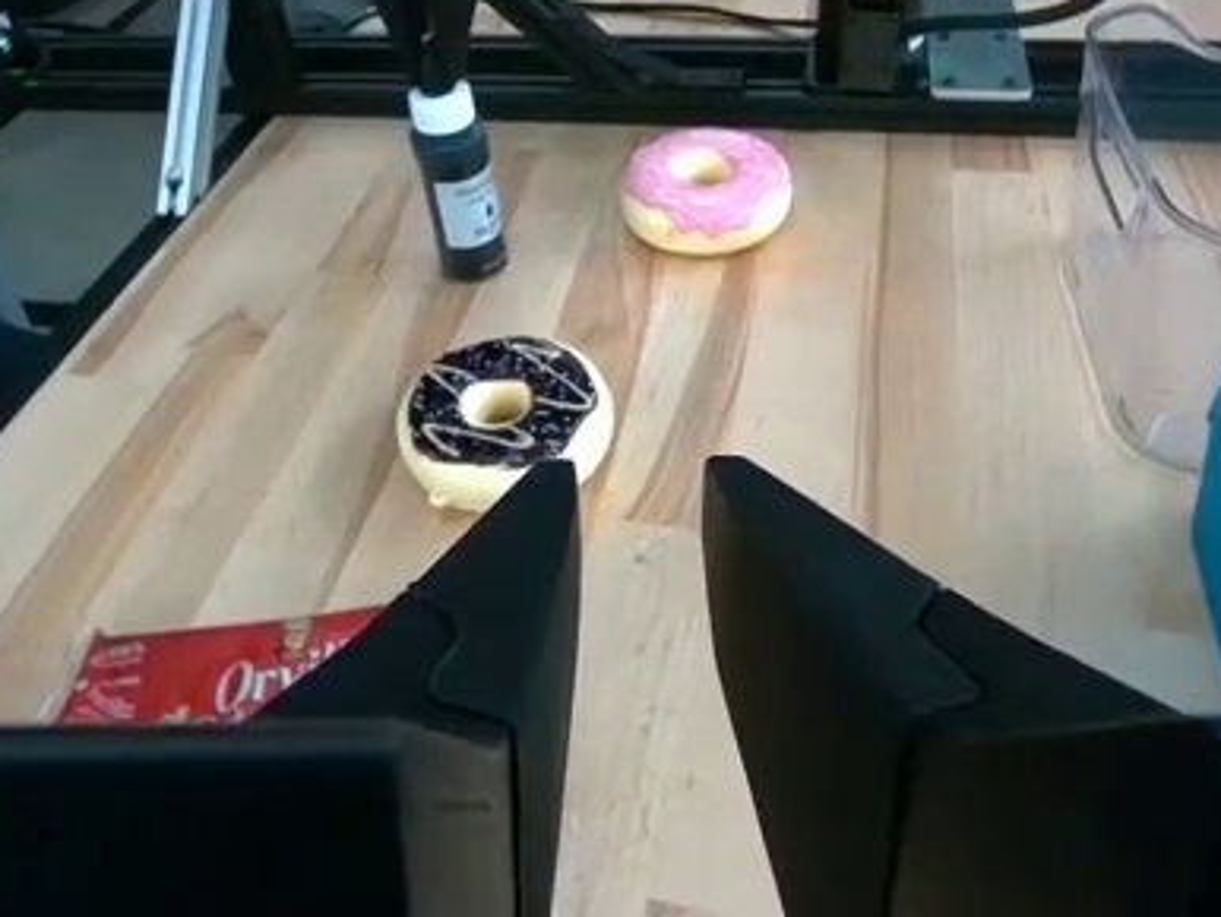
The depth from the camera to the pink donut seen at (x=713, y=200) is 48.4 cm.
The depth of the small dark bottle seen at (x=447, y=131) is 44.9 cm.
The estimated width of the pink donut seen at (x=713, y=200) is 7.9 cm.
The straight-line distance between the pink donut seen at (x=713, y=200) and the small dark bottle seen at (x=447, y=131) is 12.8 cm.
